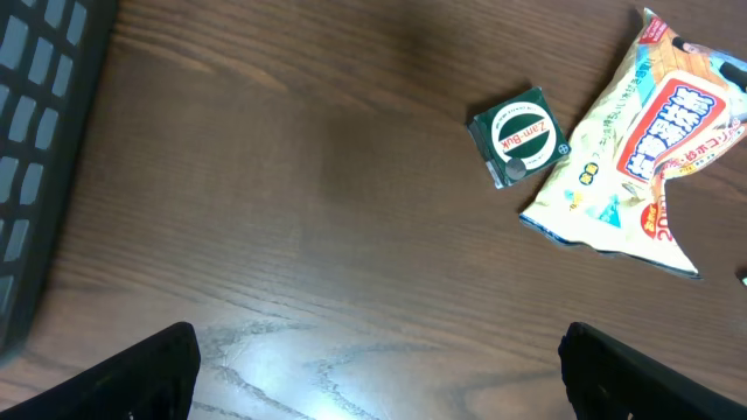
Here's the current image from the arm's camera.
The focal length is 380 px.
Operator: You're trying to reach the teal packet. Move left or right?
Robot: Right
Operator: Is the separation between the snack bag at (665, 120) and the tool tip below 9 in? Answer yes or no.
Robot: No
Operator: What's the approach distance from the fingertips to the teal packet?
Robot: ~9.2 in
